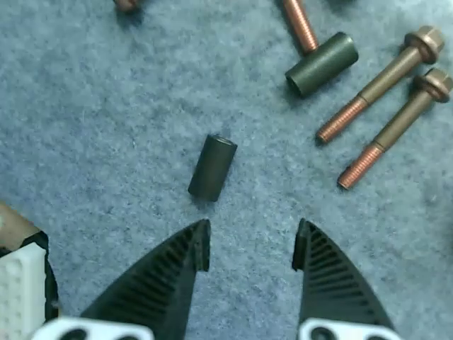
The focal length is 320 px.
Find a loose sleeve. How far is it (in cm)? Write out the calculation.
Pixel: (213, 168)
Edge pixels: (201, 199), (223, 138)
Apparent size = sqrt((223 - 201)^2 + (199 - 138)^2) = 65 px
Physical size: about 3.6 cm
Distance = focal length * physical size / apparent size = 320 * 3.6 / 65 = 17.7 cm
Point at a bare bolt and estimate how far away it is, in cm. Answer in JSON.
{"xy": [373, 91], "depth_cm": 16.5}
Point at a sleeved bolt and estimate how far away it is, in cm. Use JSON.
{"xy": [322, 64], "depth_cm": 16.0}
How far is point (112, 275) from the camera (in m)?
0.197
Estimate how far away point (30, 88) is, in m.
0.186
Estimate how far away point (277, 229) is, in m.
0.186
